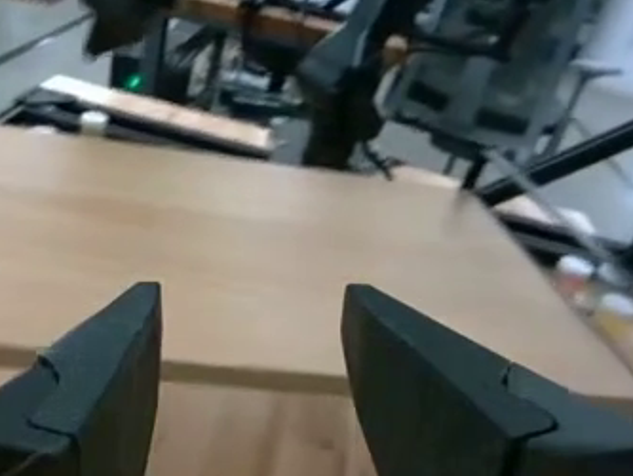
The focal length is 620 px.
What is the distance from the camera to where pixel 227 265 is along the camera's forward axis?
30.2 centimetres

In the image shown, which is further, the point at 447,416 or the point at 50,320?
the point at 50,320

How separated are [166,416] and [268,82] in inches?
93.23

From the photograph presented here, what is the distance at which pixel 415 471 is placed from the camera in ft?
0.273

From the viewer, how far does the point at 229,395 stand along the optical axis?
0.425 meters

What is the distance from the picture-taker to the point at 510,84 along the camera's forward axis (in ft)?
6.448

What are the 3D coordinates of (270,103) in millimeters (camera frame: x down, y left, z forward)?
(-548, 191, 2501)

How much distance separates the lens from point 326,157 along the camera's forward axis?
2.291ft

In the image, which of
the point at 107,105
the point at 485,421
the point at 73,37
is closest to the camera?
the point at 485,421

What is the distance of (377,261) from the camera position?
345 millimetres

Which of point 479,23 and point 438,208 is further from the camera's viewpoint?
point 479,23

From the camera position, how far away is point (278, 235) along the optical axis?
0.341 meters

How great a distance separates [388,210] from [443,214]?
40 mm

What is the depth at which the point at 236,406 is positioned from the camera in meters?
0.419

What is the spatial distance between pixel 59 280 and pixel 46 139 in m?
0.143

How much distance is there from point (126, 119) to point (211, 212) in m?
0.454

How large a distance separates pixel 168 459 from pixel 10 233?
17.5 cm

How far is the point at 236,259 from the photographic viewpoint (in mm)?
308

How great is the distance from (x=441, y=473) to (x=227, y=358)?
0.180 metres

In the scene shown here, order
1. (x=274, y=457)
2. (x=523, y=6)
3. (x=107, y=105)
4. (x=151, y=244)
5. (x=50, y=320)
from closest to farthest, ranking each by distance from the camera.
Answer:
(x=50, y=320) → (x=151, y=244) → (x=274, y=457) → (x=107, y=105) → (x=523, y=6)

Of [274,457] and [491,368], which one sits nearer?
[491,368]

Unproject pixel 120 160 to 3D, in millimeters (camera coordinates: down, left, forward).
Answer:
(-47, 120, 362)

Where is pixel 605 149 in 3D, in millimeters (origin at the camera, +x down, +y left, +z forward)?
(-88, -278, 656)
